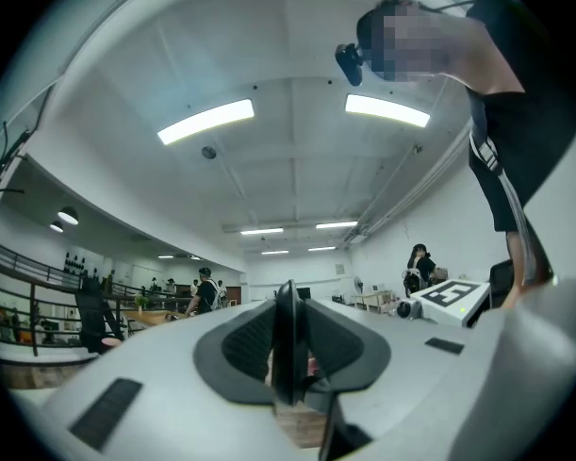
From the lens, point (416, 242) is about 2.9 m away.
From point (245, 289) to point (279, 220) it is 3.5 m.
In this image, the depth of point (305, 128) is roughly 2.2 m.
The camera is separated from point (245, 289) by 5.9 m.
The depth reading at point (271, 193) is 3.9 m.
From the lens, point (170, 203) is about 2.6 m away.
